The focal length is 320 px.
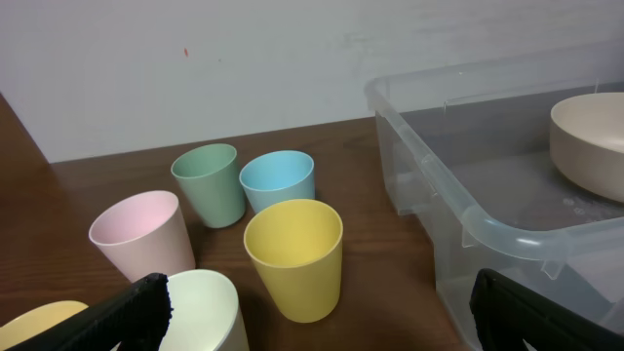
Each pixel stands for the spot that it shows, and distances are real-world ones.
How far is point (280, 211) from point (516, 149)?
13.04 inches

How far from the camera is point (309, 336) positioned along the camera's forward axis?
0.256 m

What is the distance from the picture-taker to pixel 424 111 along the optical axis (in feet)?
1.225

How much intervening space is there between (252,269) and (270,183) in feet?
0.308

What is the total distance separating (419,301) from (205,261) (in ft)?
0.733

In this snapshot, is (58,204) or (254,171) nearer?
(254,171)

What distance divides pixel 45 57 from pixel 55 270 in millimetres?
384

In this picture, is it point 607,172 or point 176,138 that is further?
point 176,138

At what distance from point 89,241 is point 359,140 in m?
0.411

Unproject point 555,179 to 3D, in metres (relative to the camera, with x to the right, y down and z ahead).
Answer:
(0.282, 0.004, 0.366)

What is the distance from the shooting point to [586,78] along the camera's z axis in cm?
37.0

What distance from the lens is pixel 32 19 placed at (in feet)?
1.635

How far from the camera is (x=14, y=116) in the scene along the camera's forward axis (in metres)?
0.579

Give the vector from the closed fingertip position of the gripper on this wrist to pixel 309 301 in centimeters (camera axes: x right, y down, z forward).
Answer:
(-0.3, 6.4, 15.1)

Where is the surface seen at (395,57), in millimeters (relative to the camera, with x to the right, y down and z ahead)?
(138, -203, 537)

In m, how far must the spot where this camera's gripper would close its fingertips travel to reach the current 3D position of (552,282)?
0.143

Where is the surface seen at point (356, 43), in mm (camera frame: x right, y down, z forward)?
(69, -220, 523)

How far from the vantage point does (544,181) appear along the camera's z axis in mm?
368

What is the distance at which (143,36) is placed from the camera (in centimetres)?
51.3

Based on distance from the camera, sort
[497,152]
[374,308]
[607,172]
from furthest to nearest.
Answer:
1. [497,152]
2. [607,172]
3. [374,308]

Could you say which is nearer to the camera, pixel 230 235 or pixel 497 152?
pixel 230 235

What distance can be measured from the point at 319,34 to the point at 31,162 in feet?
1.961

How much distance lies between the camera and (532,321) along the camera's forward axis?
6.4 cm

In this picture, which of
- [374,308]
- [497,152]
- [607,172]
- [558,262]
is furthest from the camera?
[497,152]

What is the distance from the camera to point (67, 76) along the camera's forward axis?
1.789ft

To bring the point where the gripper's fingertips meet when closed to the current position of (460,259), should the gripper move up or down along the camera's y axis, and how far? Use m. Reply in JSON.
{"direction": "down", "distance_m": 0.020}

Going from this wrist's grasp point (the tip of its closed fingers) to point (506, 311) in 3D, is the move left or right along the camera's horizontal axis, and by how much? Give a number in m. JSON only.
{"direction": "right", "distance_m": 0.044}
